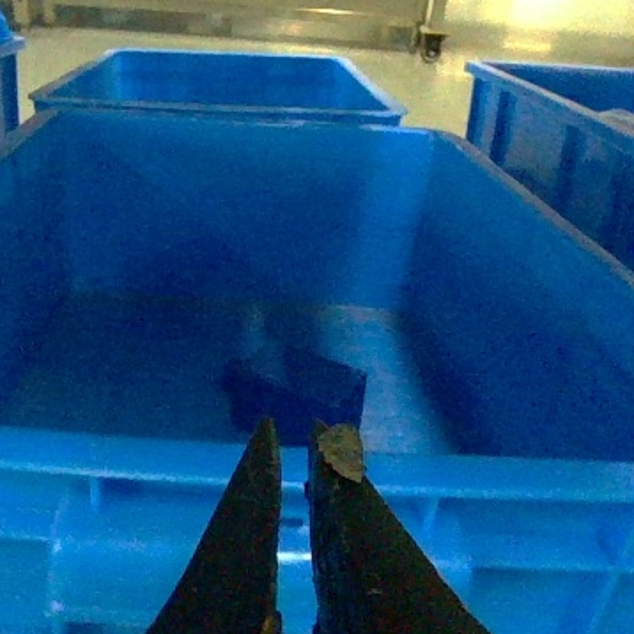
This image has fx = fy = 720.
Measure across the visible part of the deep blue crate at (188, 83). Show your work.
Actual size ≈ 31.8 cm
Opposite edges: (60, 79), (382, 91)
Apparent size = √((382 − 60)² + (91 − 79)²) = 322 px
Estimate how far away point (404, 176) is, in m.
0.560
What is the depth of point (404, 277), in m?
0.588
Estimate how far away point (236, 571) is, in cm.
7.1
